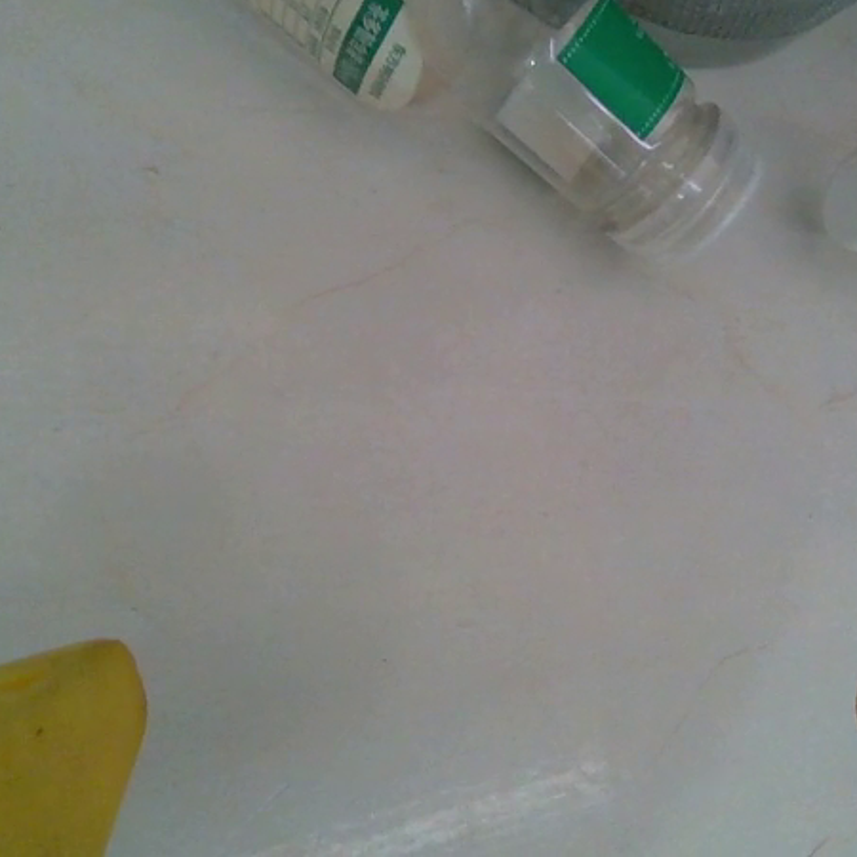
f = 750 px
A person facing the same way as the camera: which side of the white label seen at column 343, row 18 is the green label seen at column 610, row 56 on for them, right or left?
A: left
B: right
B
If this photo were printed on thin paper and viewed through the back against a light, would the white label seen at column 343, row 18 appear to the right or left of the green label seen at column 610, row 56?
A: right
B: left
A
